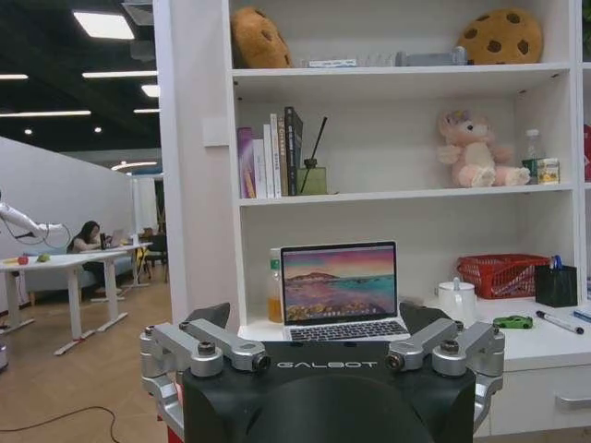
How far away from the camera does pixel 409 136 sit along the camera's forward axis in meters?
1.244

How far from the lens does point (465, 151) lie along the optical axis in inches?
45.58

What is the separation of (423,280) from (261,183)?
2.179 feet

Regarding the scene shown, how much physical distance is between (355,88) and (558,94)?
1.982ft

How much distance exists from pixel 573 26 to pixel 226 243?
1.213 m

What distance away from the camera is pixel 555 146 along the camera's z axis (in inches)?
43.21

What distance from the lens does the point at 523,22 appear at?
43.64 inches

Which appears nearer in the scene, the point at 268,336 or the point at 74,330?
the point at 268,336

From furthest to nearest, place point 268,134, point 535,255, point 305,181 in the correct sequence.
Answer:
1. point 535,255
2. point 305,181
3. point 268,134

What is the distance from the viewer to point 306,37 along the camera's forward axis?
1204 mm

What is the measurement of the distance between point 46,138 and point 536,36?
692.2 cm

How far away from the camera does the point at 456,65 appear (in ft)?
3.400

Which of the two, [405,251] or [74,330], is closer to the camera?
[405,251]

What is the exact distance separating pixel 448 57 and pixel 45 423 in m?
2.522

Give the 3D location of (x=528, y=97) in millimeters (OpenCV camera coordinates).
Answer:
(770, -428, 1194)

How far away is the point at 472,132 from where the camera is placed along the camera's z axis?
115.3cm

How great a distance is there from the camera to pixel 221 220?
1221mm

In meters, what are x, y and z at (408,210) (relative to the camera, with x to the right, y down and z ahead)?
(0.387, -0.054, 1.253)

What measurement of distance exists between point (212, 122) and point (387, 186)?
0.625 m

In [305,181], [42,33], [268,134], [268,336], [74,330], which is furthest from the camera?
[42,33]

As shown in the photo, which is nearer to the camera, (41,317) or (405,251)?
(405,251)

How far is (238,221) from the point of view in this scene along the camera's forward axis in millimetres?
977

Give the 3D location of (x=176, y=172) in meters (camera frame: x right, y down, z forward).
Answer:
(-0.392, -0.179, 1.194)
